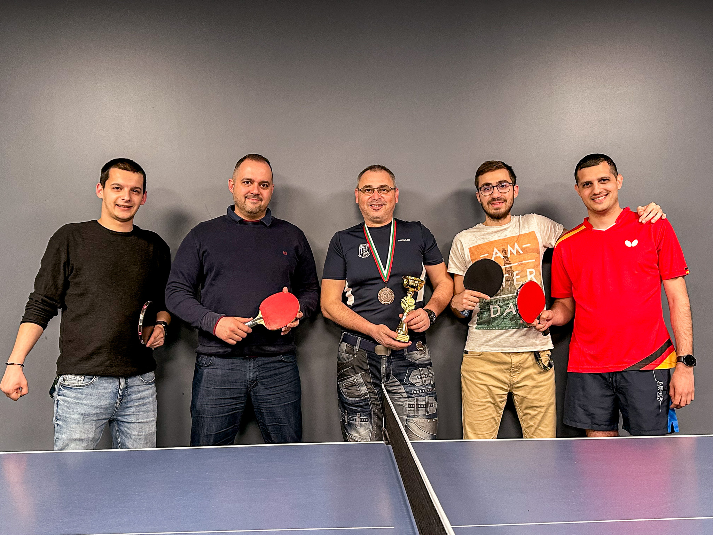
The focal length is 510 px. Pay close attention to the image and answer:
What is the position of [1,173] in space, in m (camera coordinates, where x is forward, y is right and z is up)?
(3.56, -2.50, 0.66)

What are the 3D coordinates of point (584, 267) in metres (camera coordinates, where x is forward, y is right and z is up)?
(3.05, 1.37, 0.00)

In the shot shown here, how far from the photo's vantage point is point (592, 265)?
303cm

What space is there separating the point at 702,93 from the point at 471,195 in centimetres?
185

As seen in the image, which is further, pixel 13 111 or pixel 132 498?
pixel 13 111

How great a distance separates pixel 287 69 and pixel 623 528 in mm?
3356

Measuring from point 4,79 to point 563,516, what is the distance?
4.26 meters

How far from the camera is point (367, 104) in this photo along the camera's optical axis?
3672 millimetres

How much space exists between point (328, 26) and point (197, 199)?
1562 millimetres

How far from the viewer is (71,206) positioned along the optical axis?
3.59 meters

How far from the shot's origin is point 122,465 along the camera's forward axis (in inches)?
73.7

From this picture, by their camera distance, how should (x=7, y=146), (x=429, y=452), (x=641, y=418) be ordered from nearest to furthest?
(x=429, y=452), (x=641, y=418), (x=7, y=146)

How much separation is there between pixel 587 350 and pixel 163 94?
10.9 ft

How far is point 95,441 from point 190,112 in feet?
7.37

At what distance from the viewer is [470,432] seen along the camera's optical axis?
3.24 metres

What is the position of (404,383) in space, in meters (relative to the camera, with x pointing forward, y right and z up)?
(3.14, 0.30, -0.72)

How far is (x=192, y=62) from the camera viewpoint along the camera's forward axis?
11.9 feet

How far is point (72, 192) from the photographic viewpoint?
11.8ft

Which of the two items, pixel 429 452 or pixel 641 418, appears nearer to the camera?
pixel 429 452

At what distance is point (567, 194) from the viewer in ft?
12.0

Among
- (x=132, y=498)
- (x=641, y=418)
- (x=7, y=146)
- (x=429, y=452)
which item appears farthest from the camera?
(x=7, y=146)

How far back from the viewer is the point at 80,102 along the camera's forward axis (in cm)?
363

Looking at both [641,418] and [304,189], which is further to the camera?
[304,189]
